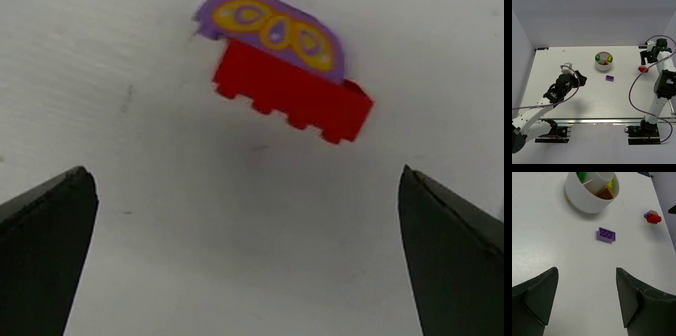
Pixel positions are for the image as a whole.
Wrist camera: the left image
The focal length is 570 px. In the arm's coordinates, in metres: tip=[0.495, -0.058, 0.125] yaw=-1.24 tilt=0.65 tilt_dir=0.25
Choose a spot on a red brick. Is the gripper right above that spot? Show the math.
Red brick: at (291, 95)
Going straight down, the gripper lands at: (241, 96)
Error right in the image ≈ 0.019 m
Error up in the image ≈ 0.007 m
Image right, in the arm's axes = (cos(yaw), sin(yaw)) = (cos(-1.24), sin(-1.24)) = (0.325, -0.946)
Image up, in the arm's axes = (-sin(yaw), cos(yaw)) = (0.946, 0.325)
Move = error right * image right + error up * image up = 0.019 * (0.325, -0.946) + 0.007 * (0.946, 0.325) = (0.013, -0.016) m
Goal = tip + move = (0.495, -0.058) + (0.013, -0.016) = (0.508, -0.074) m
Length of the move = sqrt(0.013^2 + (-0.016)^2) = 0.021 m
Lined up (within 0.02 m)? 0.021 >= 0.02, so no
